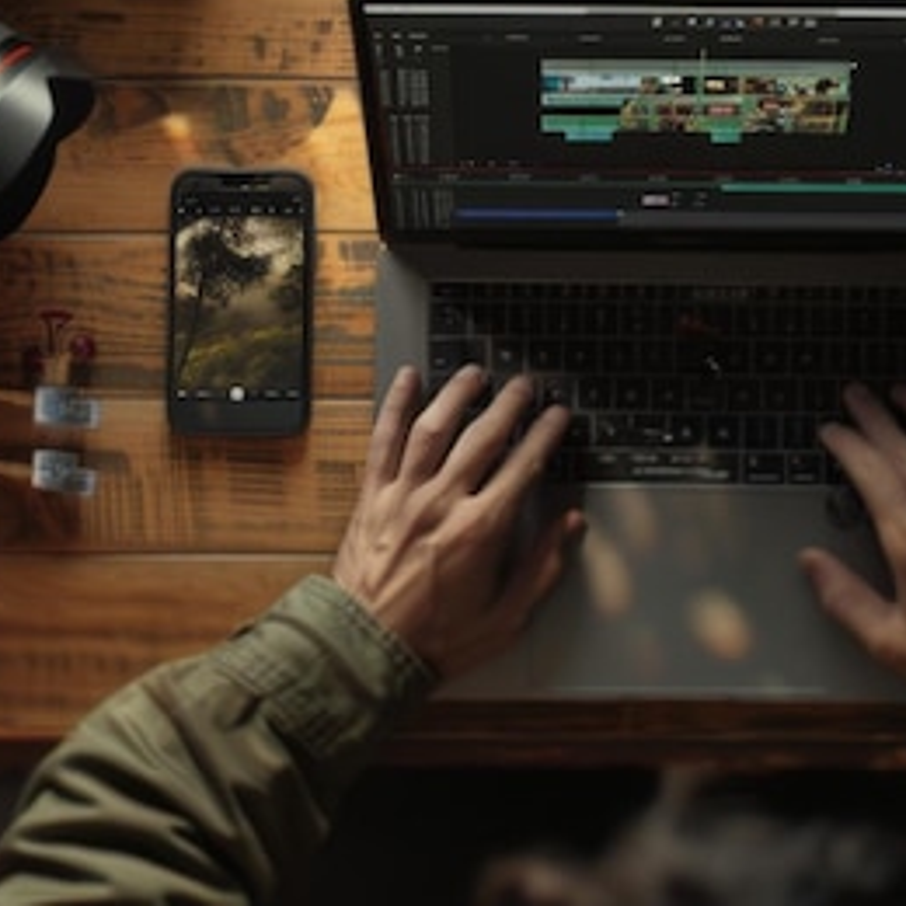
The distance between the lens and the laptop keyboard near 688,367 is one hundred thirty-seven centimetres.
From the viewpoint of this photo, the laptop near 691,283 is one hundred thirty-six centimetres away.
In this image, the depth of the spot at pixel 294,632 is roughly one hundred thirty-one centimetres.
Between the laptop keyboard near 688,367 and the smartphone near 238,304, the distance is twenty-five centimetres.
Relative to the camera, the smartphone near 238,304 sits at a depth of one hundred forty centimetres.
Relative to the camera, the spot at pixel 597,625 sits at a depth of one hundred thirty-six centimetres.
